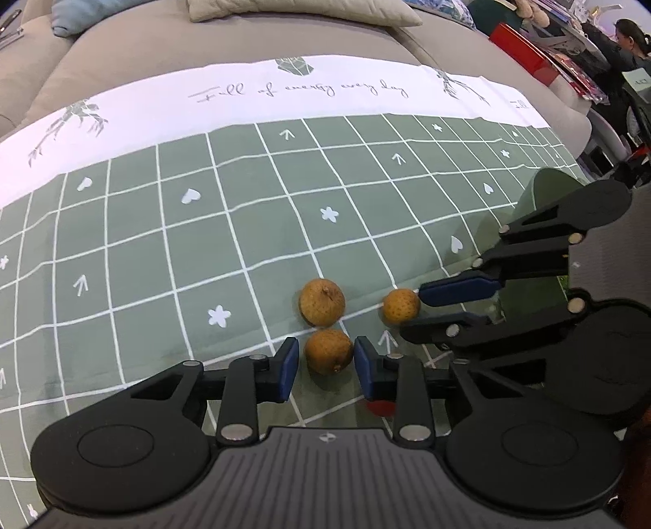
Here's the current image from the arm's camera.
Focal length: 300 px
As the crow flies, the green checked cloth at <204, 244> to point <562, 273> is two hundred eleven millimetres.
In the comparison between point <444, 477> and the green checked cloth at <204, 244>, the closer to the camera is point <444, 477>.
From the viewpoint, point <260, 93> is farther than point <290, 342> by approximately one hundred thirty-seven millimetres.
